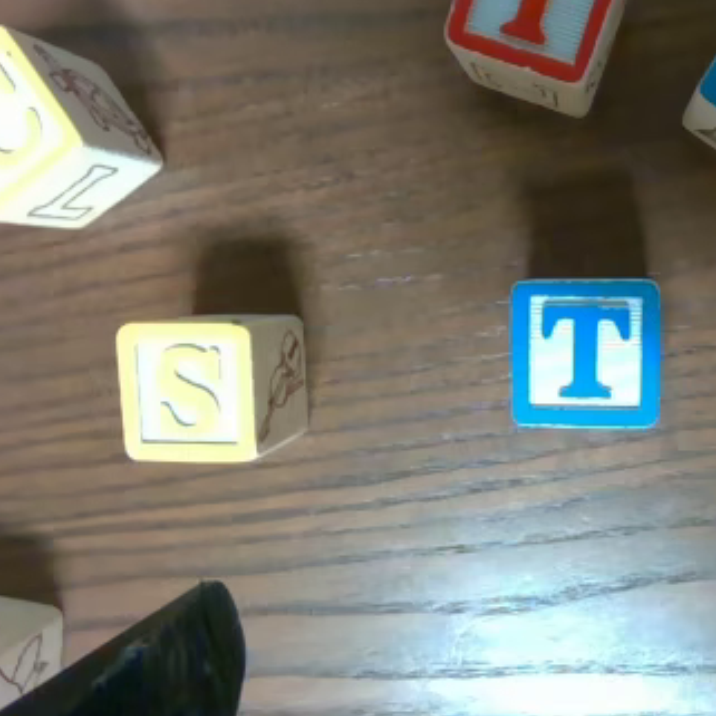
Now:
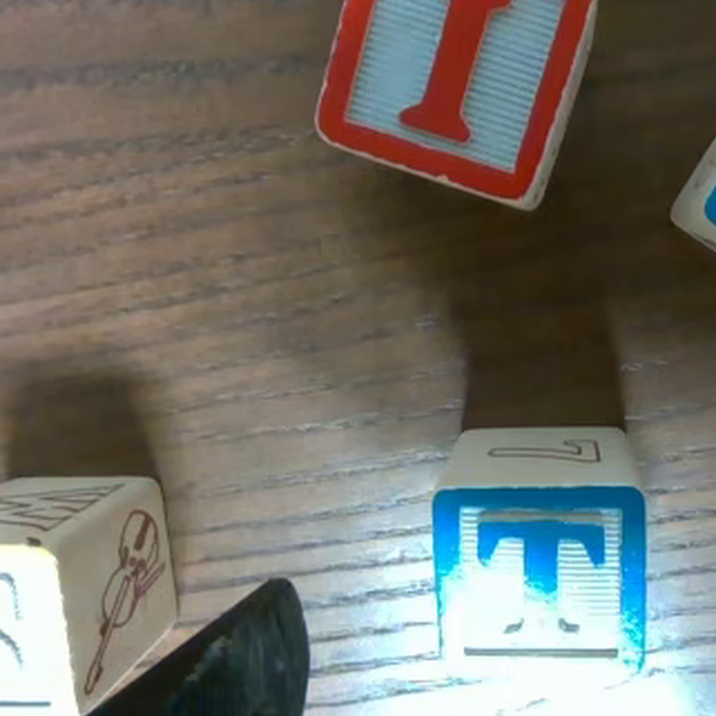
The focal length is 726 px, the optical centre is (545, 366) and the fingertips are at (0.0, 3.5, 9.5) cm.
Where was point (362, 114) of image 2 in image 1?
[475, 28]
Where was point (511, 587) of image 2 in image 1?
[565, 357]
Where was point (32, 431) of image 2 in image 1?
[213, 281]
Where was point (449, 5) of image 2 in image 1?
out of view
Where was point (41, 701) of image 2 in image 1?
[231, 441]
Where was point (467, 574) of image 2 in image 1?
[534, 347]
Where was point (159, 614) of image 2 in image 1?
[298, 416]
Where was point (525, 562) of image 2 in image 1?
[575, 338]
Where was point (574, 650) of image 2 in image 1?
[608, 406]
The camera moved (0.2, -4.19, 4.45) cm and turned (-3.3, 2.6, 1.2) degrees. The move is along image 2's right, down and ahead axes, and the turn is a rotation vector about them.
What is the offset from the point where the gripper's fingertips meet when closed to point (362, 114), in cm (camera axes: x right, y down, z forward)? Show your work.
Match in image 1: (475, 28)
Lens distortion: small
Without the rotation = (475, 28) rotated by (3.3, -2.6, -1.2) degrees = (431, -25)
Parallax in y = -25 - 114 = -139 px
Pixels from centre = -25 - 366 = -391 px
Depth = (focal length * move down - pixels from centre * move ahead) / parallax = (726 * (-4.19) - (-391) * 4.45) / (-139) = (-3041.94 - (-1739.95)) / (-139) = -1301.99 / (-139) = 9.4 cm
Right of the camera = (x - centre x) * depth / focal length = (362 - 545) * 9.4 / 726 = -2.4 cm
Down from the camera = (y - centre y) * depth / focal length = (114 - 366) * 9.4 / 726 = -3.3 cm
Offset = (right, down, depth) - fingertips = (-2.4, -3.3, 9.4) - (0.0, 3.5, 9.5) = (-2.4, -6.8, -0.1) cm
If I closed now, would that point be between the fingertips? no
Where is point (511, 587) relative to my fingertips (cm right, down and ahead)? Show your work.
Match in image 1: (565, 357)
Lens distortion: small
Without the rotation = (565, 357) rotated by (3.3, -2.6, -1.2) degrees = (531, 315)
Parallax in y = 315 - 587 = -272 px
Pixels from centre = 315 - 366 = -51 px
Depth = (focal length * move down - pixels from centre * move ahead) / parallax = (726 * (-4.19) - (-51) * 4.45) / (-272) = (-3041.94 - (-226.95)) / (-272) = -2814.99 / (-272) = 10.3 cm
Right of the camera = (x - centre x) * depth / focal length = (511 - 545) * 10.3 / 726 = -0.5 cm
Down from the camera = (y - centre y) * depth / focal length = (587 - 366) * 10.3 / 726 = 3.1 cm
Offset = (right, down, depth) - fingertips = (-0.5, 3.1, 10.3) - (0.0, 3.5, 9.5) = (-0.5, -0.4, 0.8) cm
If I closed now, would that point be between the fingertips? maybe
